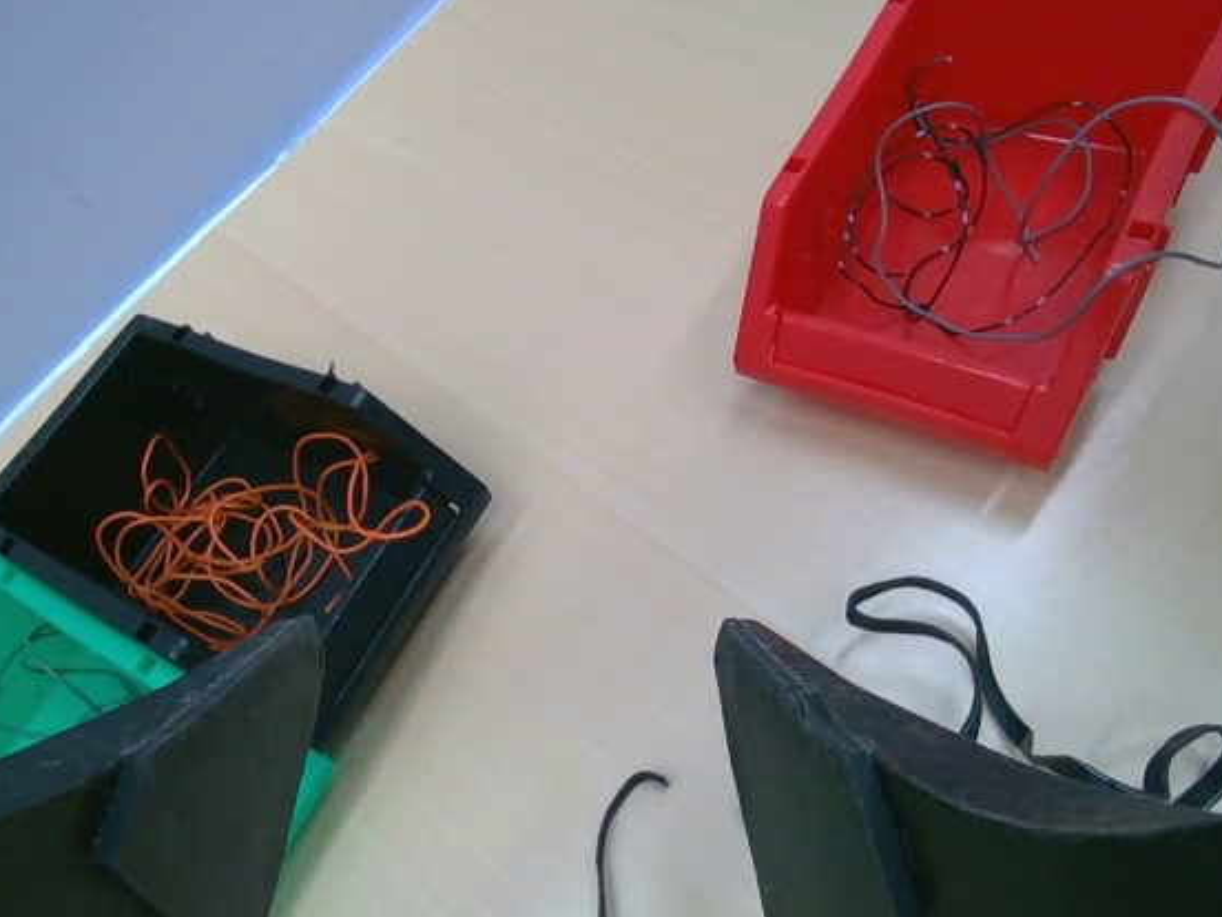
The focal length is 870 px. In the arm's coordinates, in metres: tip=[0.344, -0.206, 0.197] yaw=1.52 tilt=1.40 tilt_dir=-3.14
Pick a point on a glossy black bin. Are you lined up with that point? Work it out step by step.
Glossy black bin: pixel (231, 406)
Going straight down, the gripper lands at: (699, 824)
Gap right in the picture: about -0.196 m
Gap up in the picture: about 0.193 m
Picture right, in the arm's axes = (cos(yaw), sin(yaw)) = (cos(1.52), sin(1.52)) = (0.051, 0.999)
Picture up, in the arm's axes = (-sin(yaw), cos(yaw)) = (-0.999, 0.051)
Move = gap right * picture right + gap up * picture up = -0.196 * (0.051, 0.999) + 0.193 * (-0.999, 0.051) = (-0.203, -0.186) m
Goal = tip + move = (0.344, -0.206) + (-0.203, -0.186) = (0.141, -0.392) m
Distance to move = sqrt((-0.203)^2 + (-0.186)^2) = 0.275 m
Lined up (within 0.02 m)? 0.275 >= 0.02, so no
